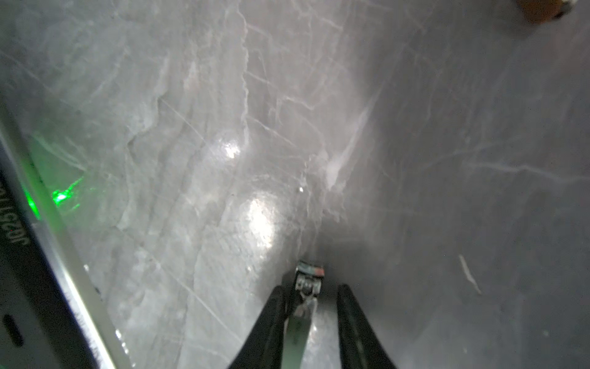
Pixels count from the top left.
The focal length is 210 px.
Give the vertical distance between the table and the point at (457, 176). 0 mm
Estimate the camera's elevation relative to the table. 90 mm
